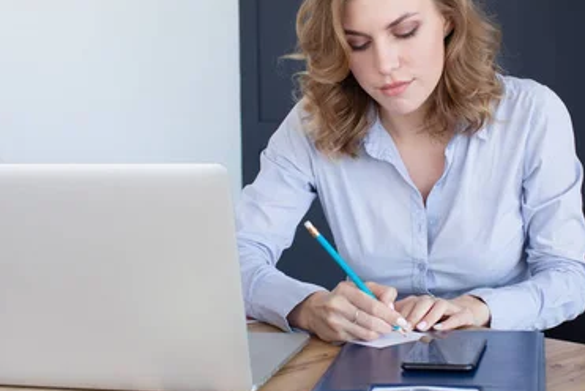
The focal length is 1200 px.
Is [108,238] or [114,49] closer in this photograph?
[108,238]

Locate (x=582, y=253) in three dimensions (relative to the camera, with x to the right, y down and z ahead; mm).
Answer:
(480, 95, 1968)

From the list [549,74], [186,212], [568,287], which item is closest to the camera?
[186,212]

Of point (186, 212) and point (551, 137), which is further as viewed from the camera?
point (551, 137)

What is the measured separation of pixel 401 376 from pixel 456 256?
25.4 inches

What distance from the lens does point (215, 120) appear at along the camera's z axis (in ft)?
15.8

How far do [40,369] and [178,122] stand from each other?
3246 millimetres

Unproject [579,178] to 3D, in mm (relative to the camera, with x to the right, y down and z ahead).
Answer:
(494, -28, 2044)

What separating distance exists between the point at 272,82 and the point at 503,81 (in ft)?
9.07

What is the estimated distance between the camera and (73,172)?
53.5 inches

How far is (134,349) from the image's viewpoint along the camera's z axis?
4.65 feet

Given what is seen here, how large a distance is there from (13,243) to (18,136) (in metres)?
2.78

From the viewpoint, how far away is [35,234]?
1397mm

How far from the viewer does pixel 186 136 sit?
470cm

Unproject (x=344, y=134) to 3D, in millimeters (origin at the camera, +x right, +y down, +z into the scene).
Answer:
(91, -106, 2092)

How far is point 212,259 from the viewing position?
1.34 meters

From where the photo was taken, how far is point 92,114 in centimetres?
437

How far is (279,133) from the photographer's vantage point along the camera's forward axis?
218 centimetres

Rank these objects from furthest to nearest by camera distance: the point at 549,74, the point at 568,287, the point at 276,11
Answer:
the point at 276,11
the point at 549,74
the point at 568,287

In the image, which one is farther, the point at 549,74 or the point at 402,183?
the point at 549,74

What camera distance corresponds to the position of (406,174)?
6.75ft

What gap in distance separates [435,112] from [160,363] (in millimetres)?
878

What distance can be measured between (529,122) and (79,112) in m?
2.57
